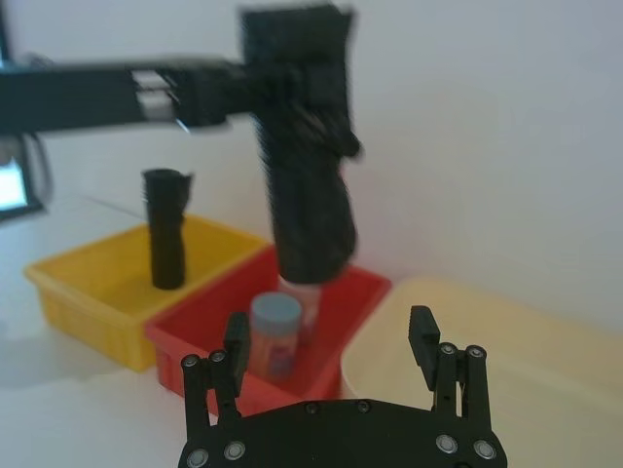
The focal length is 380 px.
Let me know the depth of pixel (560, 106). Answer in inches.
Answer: 15.6 in
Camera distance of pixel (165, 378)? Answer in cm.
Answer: 35.9 cm
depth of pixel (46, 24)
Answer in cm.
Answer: 68.8 cm
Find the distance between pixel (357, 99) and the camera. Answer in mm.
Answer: 499 mm
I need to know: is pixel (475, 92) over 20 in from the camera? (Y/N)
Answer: N
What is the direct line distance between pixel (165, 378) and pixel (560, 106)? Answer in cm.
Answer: 48.1 cm
